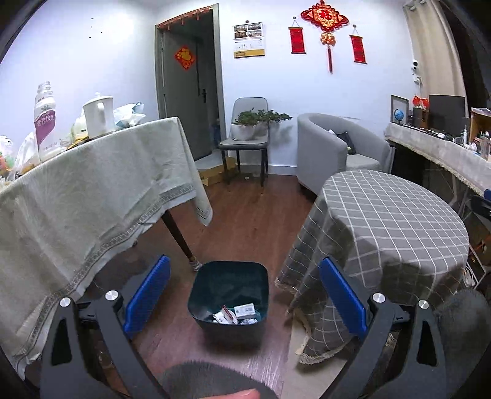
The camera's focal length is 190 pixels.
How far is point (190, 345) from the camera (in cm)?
54.9
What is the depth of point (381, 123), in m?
1.422
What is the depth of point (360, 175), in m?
0.548
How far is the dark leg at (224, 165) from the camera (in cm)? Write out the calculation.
Real size ≈ 30.7 cm
Edges: (222, 150), (227, 184)
Size in the image = √((227 - 222)² + (184 - 150)²) = 34 px
Distance from the camera = focal length × real size / size in the image = 190 × 30.7 / 34 = 171.6 cm
